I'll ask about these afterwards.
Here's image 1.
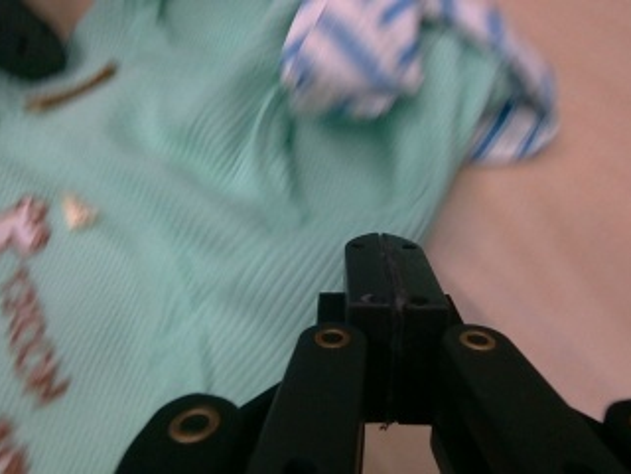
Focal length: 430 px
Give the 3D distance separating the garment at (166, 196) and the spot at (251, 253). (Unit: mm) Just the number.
38
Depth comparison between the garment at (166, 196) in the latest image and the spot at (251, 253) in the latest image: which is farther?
garment at (166, 196) in the latest image
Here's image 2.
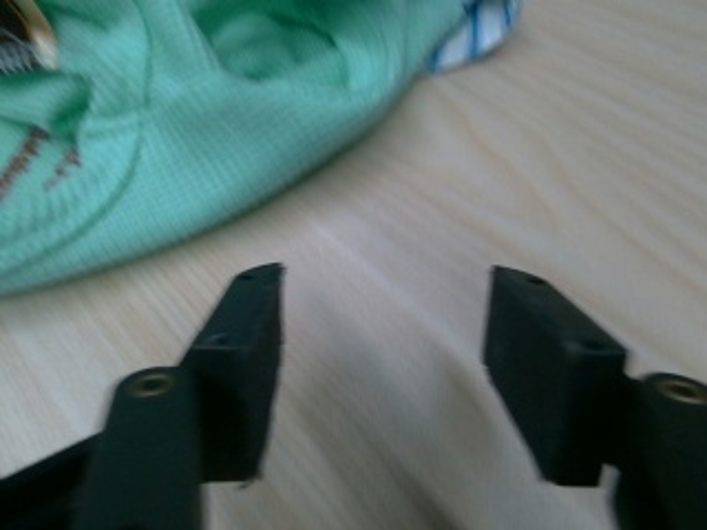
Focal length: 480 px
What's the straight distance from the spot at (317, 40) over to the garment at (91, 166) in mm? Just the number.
88
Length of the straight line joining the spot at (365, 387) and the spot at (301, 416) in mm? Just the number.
17
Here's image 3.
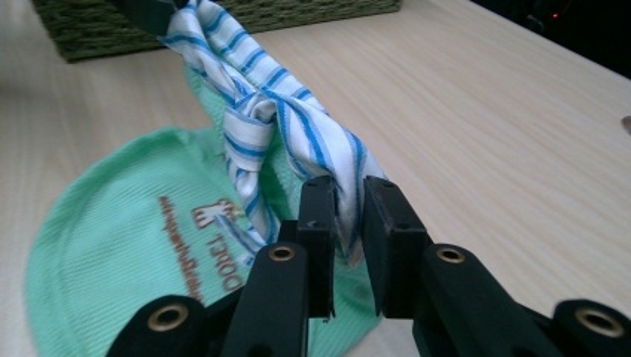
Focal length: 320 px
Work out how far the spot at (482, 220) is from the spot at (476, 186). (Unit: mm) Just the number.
29
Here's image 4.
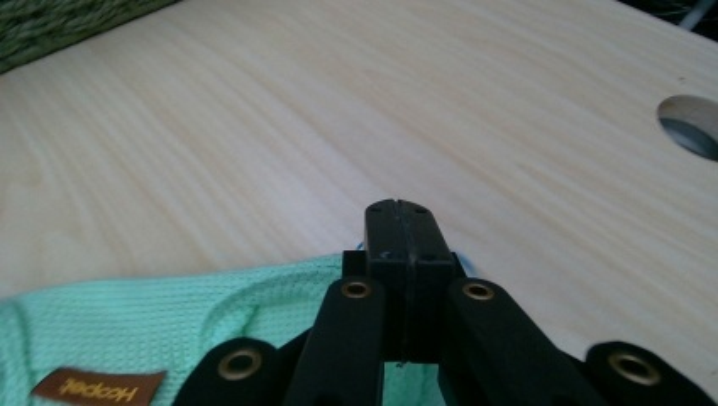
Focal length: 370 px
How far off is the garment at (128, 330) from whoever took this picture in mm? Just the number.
112
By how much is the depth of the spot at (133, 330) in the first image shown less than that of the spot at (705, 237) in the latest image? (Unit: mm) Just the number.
55
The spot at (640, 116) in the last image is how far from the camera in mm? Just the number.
200
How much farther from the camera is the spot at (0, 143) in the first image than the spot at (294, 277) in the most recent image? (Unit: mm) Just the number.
37
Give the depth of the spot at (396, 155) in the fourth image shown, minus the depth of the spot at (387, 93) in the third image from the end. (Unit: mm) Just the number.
26
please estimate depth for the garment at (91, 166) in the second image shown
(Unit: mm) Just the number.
131
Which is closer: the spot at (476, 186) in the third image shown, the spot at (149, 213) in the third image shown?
spot at (149, 213) in the third image shown
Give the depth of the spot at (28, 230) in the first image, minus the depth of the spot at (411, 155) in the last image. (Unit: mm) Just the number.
-39
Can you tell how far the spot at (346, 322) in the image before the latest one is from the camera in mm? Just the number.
158
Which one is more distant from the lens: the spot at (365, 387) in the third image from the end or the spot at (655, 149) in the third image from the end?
spot at (655, 149) in the third image from the end
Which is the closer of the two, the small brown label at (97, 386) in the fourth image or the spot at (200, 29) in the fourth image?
small brown label at (97, 386) in the fourth image
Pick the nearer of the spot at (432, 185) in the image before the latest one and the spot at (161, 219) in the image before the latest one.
spot at (161, 219) in the image before the latest one
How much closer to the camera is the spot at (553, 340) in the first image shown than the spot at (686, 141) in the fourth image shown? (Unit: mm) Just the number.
84
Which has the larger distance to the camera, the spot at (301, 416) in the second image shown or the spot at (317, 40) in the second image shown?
spot at (317, 40) in the second image shown
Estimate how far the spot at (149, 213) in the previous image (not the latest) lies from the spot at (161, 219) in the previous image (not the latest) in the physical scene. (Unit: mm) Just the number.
9
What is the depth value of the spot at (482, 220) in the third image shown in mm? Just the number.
208
